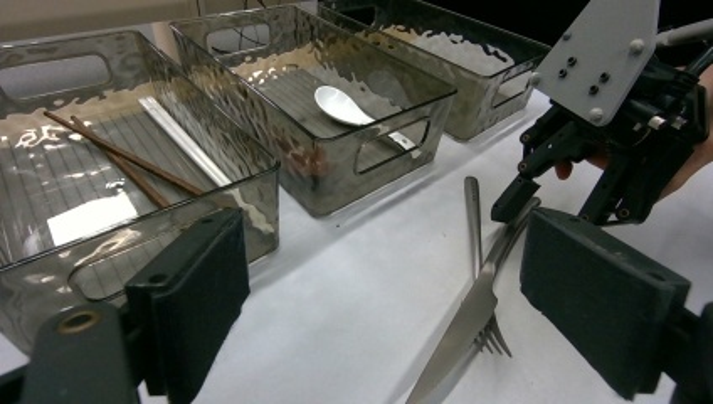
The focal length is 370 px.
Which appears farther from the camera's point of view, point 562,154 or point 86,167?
point 86,167

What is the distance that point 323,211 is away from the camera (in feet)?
0.947

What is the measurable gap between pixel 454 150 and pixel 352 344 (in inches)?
9.53

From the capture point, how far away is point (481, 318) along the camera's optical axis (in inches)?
8.82

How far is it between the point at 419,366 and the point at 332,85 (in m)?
0.345

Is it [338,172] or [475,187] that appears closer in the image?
[338,172]

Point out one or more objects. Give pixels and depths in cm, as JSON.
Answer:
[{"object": "knife", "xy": [463, 324], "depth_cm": 22.4}]

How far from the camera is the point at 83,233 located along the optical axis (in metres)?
0.257

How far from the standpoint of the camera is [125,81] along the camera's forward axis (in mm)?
362

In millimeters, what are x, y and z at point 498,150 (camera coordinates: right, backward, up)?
(154, -395, 56)

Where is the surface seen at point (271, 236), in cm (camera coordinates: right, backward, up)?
(-5.9, -25.3, -2.4)

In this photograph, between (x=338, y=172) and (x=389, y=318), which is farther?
(x=338, y=172)

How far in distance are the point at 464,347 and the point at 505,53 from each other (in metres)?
0.396

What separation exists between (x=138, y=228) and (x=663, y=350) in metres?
0.195

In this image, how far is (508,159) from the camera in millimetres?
385

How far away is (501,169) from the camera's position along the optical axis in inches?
14.64

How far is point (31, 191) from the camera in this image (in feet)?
0.920

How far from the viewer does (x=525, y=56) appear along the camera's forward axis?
44.7cm
